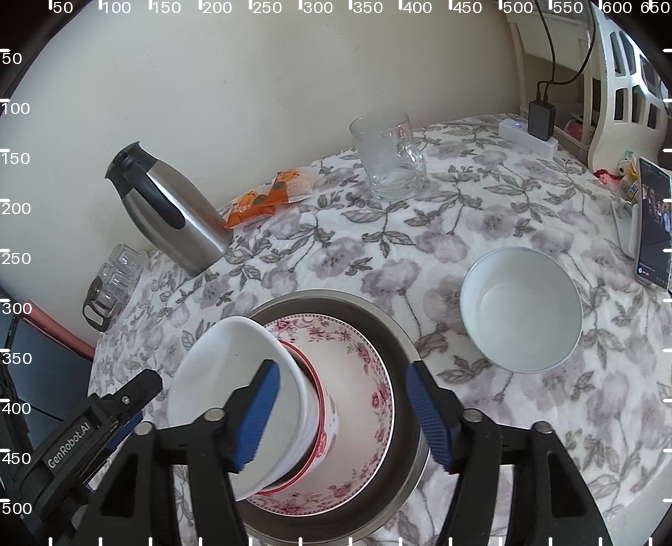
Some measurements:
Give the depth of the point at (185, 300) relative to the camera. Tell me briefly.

The point at (185, 300) sits about 402 mm away.

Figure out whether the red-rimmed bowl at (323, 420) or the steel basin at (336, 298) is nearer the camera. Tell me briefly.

The red-rimmed bowl, by the look of it.

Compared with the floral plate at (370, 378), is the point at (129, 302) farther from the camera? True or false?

true

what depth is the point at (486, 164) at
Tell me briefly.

Around 325 mm.

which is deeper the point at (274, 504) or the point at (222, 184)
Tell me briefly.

The point at (222, 184) is further away.

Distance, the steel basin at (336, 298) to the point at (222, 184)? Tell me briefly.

roughly 483 mm

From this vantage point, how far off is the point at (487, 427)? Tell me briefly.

64 mm or so.

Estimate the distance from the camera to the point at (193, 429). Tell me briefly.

Its depth is about 65 mm.

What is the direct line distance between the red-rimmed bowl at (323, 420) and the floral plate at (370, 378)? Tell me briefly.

~69 mm

